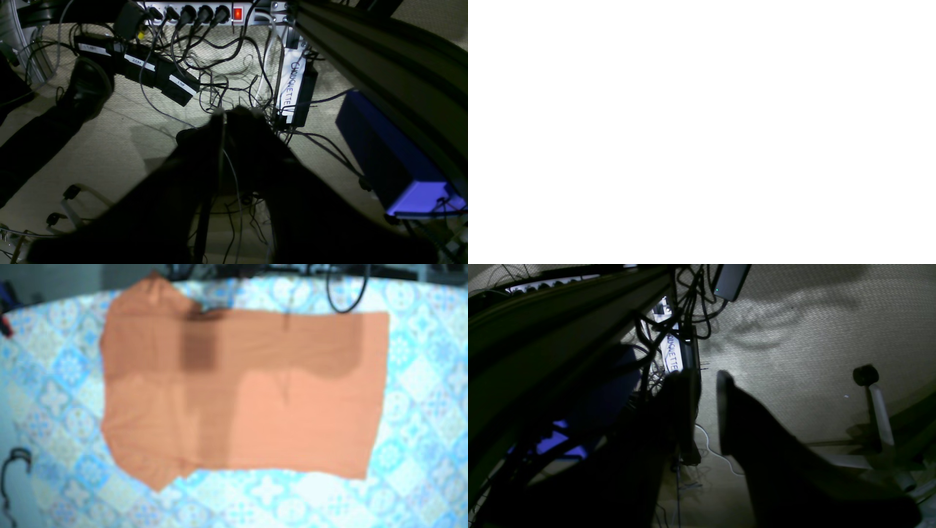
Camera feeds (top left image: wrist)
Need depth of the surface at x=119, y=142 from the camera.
roughly 878 millimeters

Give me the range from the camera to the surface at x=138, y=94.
roughly 739 millimeters

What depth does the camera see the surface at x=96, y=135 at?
roughly 863 millimeters

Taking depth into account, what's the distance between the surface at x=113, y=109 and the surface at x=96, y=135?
roughly 181 millimeters

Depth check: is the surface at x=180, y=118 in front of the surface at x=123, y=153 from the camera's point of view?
yes

